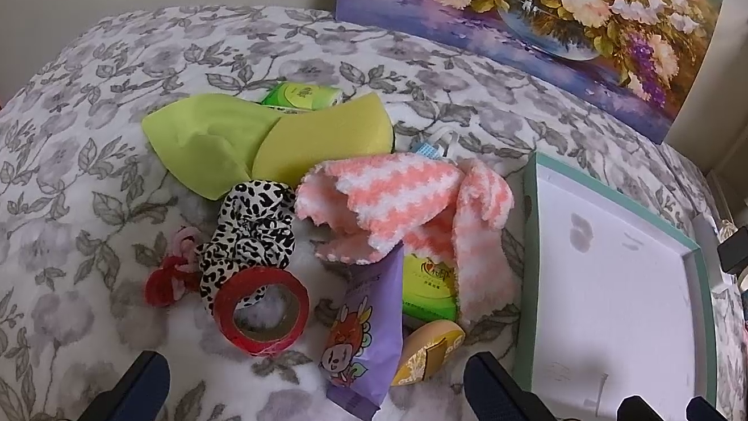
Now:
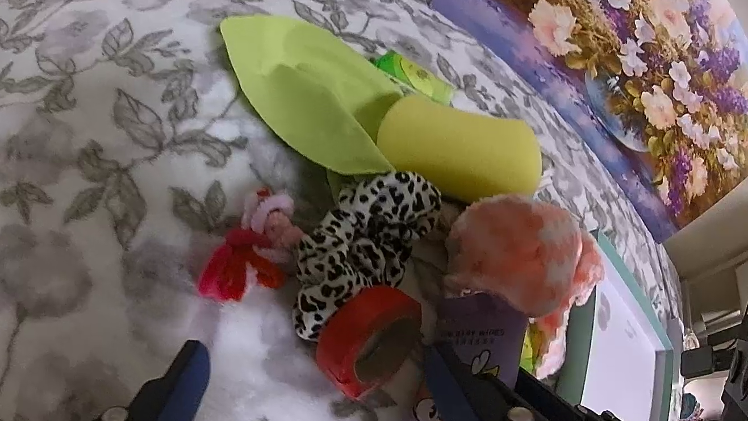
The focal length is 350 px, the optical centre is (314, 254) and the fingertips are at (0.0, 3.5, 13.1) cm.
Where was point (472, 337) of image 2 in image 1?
[360, 288]
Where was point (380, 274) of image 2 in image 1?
[261, 260]
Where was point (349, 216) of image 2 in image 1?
[225, 227]
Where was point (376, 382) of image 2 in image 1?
[277, 342]
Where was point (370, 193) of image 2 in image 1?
[225, 206]
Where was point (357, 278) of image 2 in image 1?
[229, 266]
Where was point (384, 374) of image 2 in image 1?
[286, 335]
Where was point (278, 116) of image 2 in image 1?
[188, 174]
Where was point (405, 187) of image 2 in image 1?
[247, 193]
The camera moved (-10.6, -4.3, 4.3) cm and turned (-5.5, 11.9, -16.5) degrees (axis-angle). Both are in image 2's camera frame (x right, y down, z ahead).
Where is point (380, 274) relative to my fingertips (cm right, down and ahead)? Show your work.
In image 1: (261, 260)
Lens distortion: small
Without the rotation = (261, 260) rotated by (5.5, -11.9, 16.5) degrees = (189, 199)
Parallax in x = 189 - 380 = -191 px
Pixels from centre = 189 - 314 = -125 px
Depth = (focal length * move right - pixels from centre * move ahead) / parallax = (350 * (-10.6) - (-125) * 4.3) / (-191) = (-3710 - (-537.5)) / (-191) = -3172.5 / (-191) = 16.6 cm
Right of the camera = (x - centre x) * depth / focal length = (380 - 314) * 16.6 / 350 = 3.1 cm
Down from the camera = (y - centre y) * depth / focal length = (274 - 254) * 16.6 / 350 = 0.9 cm
From the fingertips = (right, down, depth) - fingertips = (3.1, 0.9, 16.6) - (0.0, 3.5, 13.1) = (3.1, -2.6, 3.5) cm
If I closed now, would that point be between the fingertips? no
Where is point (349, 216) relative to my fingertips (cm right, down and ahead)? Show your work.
In image 1: (225, 227)
Lens distortion: small
Without the rotation = (225, 227) rotated by (5.5, -11.9, 16.5) degrees = (159, 152)
Parallax in x = 159 - 349 = -190 px
Pixels from centre = 159 - 314 = -155 px
Depth = (focal length * move right - pixels from centre * move ahead) / parallax = (350 * (-10.6) - (-155) * 4.3) / (-190) = (-3710 - (-666.5)) / (-190) = -3043.5 / (-190) = 16.0 cm
Right of the camera = (x - centre x) * depth / focal length = (349 - 314) * 16.0 / 350 = 1.6 cm
Down from the camera = (y - centre y) * depth / focal length = (216 - 254) * 16.0 / 350 = -1.7 cm
From the fingertips = (right, down, depth) - fingertips = (1.6, -1.7, 16.0) - (0.0, 3.5, 13.1) = (1.6, -5.2, 2.9) cm
If I closed now, would that point be between the fingertips? no
